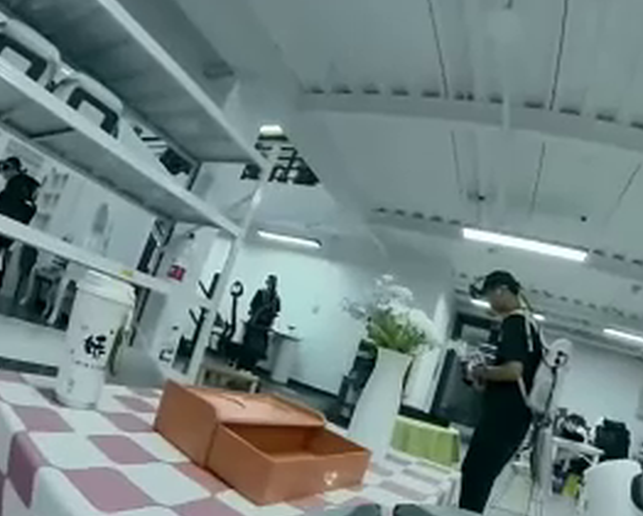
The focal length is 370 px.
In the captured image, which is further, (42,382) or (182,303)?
(182,303)

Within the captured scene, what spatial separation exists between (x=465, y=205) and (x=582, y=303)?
2.294 m

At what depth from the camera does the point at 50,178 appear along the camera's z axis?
4.898 metres

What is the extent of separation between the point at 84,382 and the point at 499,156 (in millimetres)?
3149

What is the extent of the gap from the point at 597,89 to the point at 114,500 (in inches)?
108.57

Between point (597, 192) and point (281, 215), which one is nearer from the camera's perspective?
point (597, 192)

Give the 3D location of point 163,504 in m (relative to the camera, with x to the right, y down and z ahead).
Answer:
(-0.164, 0.232, 0.306)

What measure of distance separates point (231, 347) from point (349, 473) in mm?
4253

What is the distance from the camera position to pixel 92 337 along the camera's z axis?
1.629 ft

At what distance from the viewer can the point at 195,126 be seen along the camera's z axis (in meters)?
2.000

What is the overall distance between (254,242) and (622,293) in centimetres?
516.8

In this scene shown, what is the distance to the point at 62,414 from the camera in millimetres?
442

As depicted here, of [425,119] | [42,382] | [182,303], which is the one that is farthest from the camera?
[425,119]

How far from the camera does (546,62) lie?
1902 millimetres

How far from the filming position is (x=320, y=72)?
2840 mm

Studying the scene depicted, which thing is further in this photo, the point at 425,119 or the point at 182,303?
the point at 425,119

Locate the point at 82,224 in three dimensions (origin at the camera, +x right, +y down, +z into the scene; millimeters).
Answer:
(-3085, -505, 4565)

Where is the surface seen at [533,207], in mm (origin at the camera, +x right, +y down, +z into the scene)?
(2061, -560, 3322)

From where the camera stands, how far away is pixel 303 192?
504.0 centimetres

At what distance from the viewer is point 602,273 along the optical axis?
3507 mm

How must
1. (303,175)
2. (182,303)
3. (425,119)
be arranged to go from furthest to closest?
(303,175) > (425,119) > (182,303)

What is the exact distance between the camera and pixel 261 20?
251.1cm

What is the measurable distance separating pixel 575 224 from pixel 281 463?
3.882 meters
